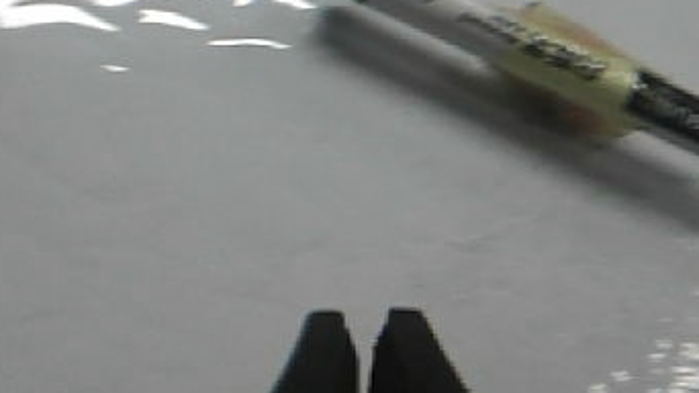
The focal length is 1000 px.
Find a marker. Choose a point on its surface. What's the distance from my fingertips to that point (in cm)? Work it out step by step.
Where the fingertips would meet: pixel (359, 382), depth: about 11.6 cm
Marker: pixel (599, 80), depth: about 25.6 cm
Ahead = object depth - fingertip depth = 25.6 - 11.6 = 14.0 cm
Right of the fingertips: about 6.0 cm
Down from the fingertips: about -3.7 cm
Distance = sqrt(ahead^2 + right^2 + down^2) = sqrt(14.0^2 + 6.0^2 + (-3.7)^2) = 15.7 cm
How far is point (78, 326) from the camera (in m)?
0.225
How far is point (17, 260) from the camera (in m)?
0.227
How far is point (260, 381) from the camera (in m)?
0.230
